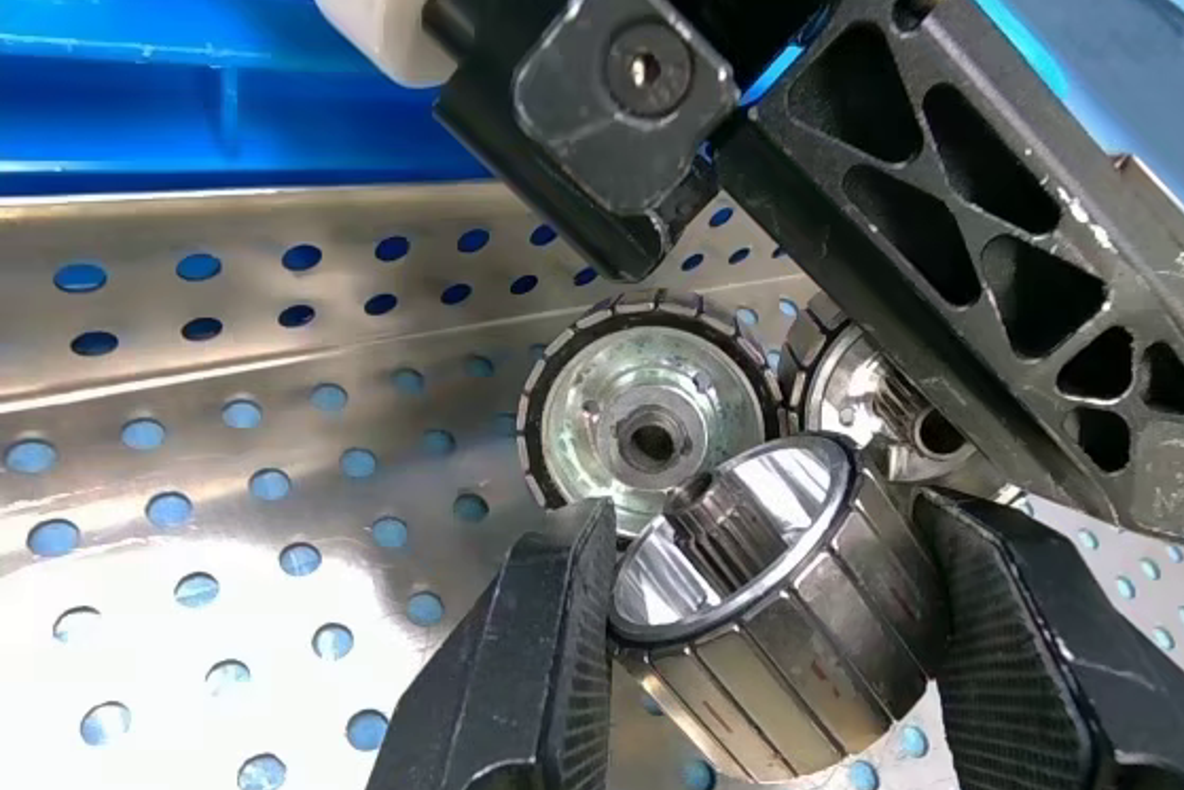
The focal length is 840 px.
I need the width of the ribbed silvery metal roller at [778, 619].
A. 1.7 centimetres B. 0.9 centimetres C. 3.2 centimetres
C
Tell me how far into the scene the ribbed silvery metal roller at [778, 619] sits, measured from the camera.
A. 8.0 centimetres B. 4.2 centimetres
A
